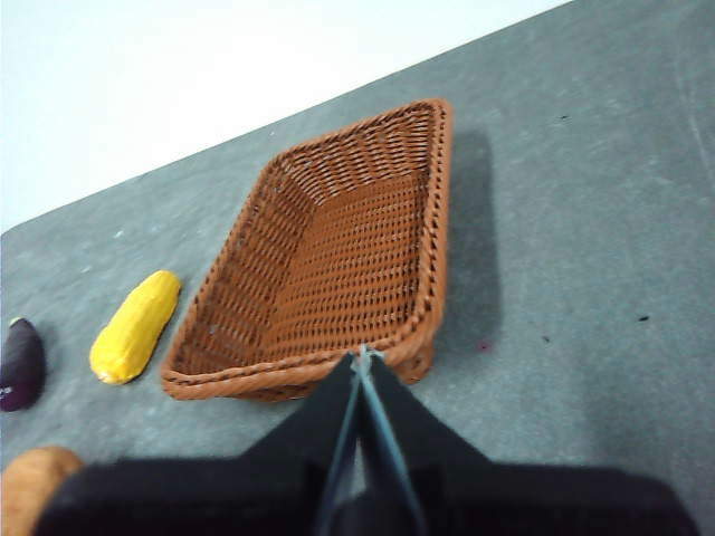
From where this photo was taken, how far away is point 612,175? About 37.3 cm.
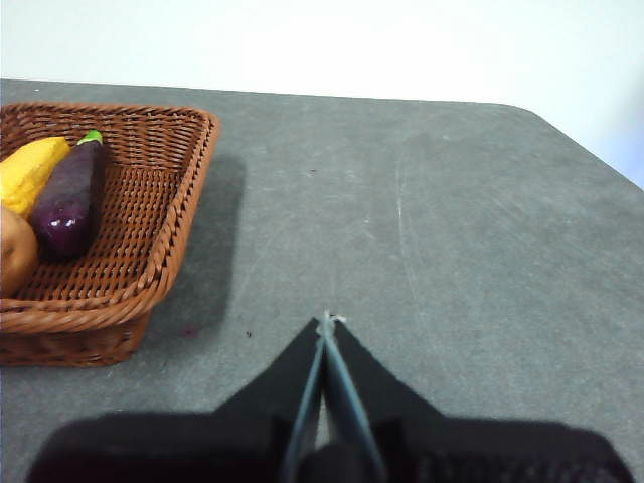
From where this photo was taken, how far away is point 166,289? About 22.7 cm.
